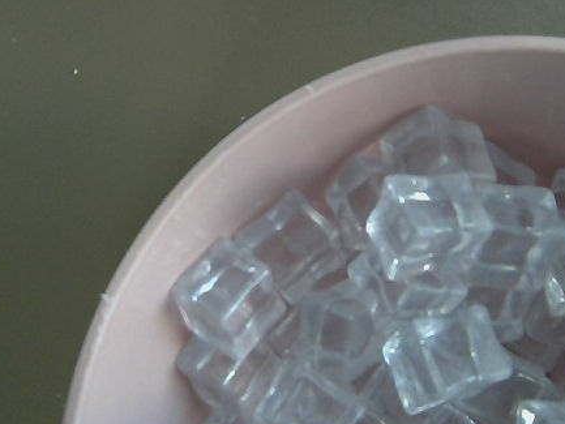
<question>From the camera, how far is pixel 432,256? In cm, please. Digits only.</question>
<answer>16.0</answer>
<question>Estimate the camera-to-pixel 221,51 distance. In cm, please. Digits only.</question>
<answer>25.2</answer>
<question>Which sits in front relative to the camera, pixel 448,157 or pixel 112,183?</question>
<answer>pixel 448,157</answer>
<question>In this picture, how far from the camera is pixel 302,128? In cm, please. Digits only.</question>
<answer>15.2</answer>
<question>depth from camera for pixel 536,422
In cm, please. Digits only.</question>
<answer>16.7</answer>
